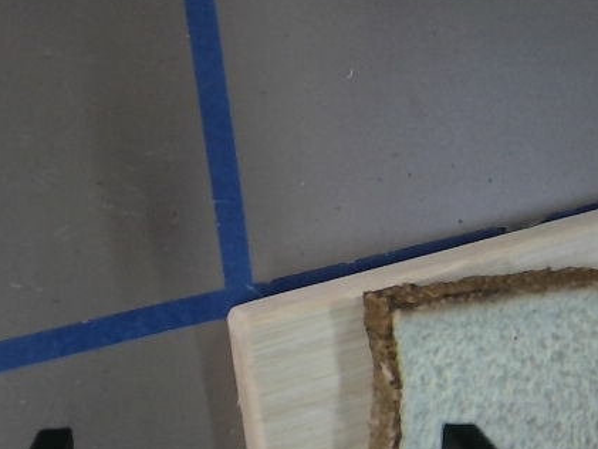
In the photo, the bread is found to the right of the gripper.
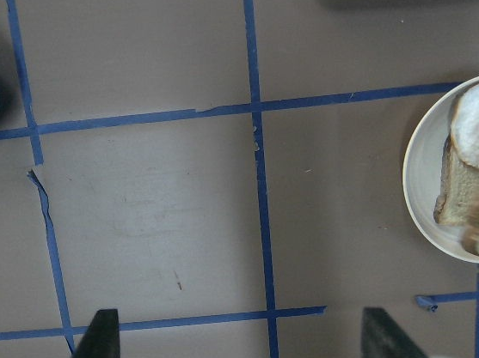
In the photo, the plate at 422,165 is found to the right of the gripper.
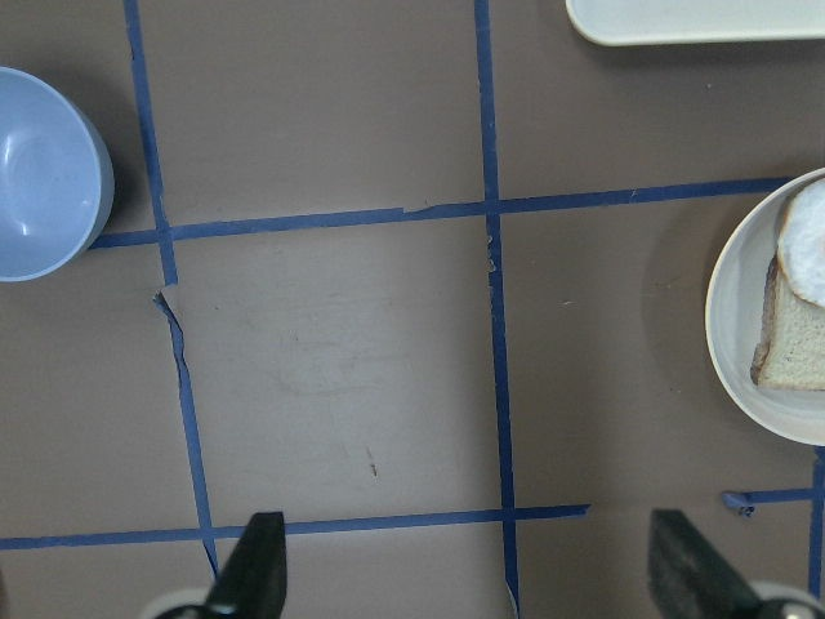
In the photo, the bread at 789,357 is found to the right of the gripper.
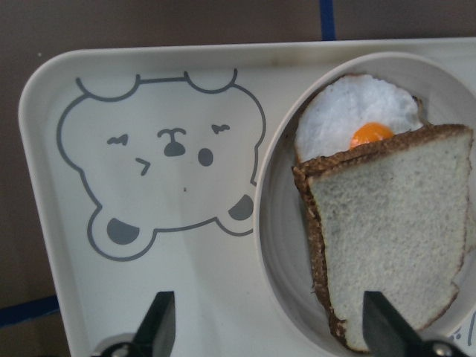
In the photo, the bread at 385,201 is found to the right of the gripper.
